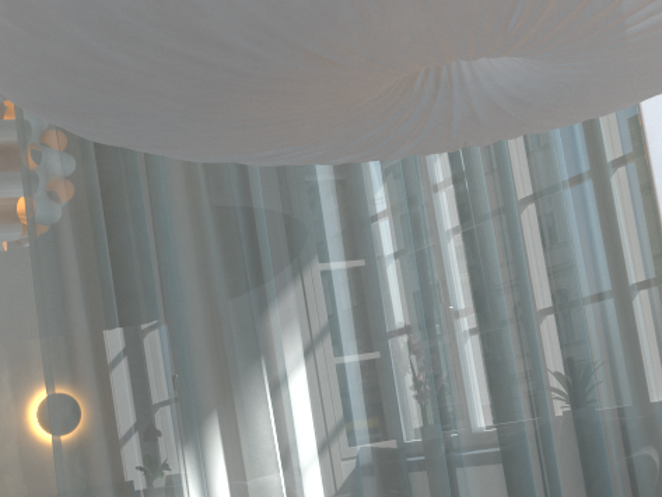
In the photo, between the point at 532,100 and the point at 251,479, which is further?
the point at 251,479

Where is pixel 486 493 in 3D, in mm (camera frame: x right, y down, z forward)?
(397, 627, 3118)

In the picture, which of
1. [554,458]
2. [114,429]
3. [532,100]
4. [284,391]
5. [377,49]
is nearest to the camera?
[377,49]

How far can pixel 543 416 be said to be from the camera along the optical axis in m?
3.24

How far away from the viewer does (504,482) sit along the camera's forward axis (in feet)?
10.3

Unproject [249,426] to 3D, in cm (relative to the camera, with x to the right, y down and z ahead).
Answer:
(-19, 41, 289)

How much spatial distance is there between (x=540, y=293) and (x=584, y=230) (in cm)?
24

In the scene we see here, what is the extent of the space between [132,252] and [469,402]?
938 millimetres

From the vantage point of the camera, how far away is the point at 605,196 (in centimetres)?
347

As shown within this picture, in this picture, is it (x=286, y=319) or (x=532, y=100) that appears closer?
(x=532, y=100)

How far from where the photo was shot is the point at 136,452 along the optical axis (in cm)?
277

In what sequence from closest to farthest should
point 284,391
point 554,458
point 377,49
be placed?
point 377,49, point 284,391, point 554,458

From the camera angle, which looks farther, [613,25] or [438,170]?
[438,170]

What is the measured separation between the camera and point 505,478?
124 inches

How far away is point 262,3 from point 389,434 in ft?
5.72

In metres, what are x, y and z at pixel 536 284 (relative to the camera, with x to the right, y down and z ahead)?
(0.56, 0.10, 3.31)

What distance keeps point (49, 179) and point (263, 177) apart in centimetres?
51

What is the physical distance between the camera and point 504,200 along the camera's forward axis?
10.9 ft

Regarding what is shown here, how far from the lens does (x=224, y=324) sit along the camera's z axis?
9.57ft

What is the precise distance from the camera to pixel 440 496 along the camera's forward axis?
10.0 feet

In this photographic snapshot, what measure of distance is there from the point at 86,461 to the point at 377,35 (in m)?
1.48

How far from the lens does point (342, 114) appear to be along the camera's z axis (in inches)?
76.0

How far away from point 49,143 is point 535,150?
1.32 metres
